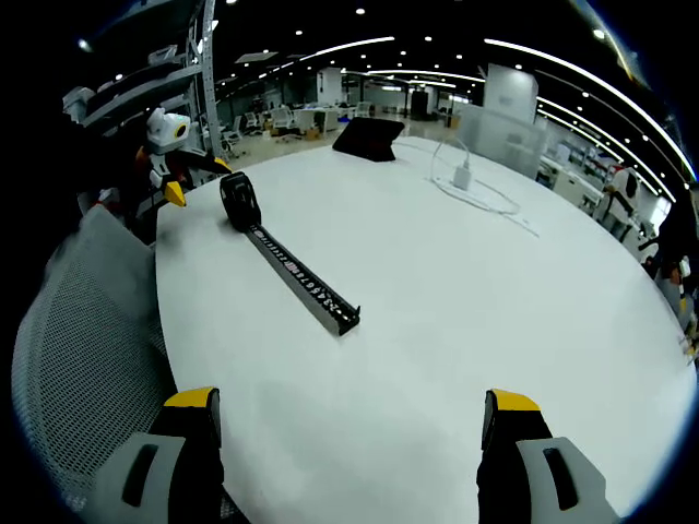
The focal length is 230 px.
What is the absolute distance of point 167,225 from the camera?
371 mm

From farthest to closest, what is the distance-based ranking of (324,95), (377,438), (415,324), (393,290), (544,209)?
(324,95), (544,209), (393,290), (415,324), (377,438)

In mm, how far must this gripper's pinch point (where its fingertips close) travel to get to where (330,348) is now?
75

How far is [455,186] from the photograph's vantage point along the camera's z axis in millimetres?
469

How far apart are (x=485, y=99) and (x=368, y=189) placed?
529.2 cm

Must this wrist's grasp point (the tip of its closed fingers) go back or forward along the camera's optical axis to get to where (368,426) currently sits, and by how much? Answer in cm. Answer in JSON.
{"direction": "forward", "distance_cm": 2.3}

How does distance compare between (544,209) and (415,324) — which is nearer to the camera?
(415,324)

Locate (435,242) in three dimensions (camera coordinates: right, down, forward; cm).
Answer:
(11.7, -4.8, 30.8)

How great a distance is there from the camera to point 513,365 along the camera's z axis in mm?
177

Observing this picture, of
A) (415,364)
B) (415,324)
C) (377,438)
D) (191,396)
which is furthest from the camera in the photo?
(415,324)

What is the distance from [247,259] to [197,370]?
159 mm

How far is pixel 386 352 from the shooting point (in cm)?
19.5

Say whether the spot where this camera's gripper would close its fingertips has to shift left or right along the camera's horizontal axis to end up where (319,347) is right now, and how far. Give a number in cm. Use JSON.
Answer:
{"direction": "left", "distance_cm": 3.3}

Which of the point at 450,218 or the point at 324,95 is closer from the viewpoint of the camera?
the point at 450,218

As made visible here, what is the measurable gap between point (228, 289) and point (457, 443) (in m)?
0.278

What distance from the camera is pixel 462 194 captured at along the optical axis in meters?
0.436

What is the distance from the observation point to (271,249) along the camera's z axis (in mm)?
287

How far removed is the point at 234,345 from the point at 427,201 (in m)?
0.388

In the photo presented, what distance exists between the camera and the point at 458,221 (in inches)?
13.96

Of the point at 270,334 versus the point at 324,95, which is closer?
the point at 270,334

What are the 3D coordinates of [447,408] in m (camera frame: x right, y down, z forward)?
(0.078, 0.108, 0.155)

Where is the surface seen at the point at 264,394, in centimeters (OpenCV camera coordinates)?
(-7.1, 9.7, 16.3)

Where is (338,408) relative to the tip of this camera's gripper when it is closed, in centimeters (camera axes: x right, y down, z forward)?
(-1.5, 4.0, 3.3)

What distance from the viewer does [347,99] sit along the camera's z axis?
4.527 metres

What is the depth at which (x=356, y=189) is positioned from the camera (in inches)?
16.70

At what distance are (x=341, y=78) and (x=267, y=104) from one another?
6.360 ft

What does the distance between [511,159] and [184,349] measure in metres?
1.361
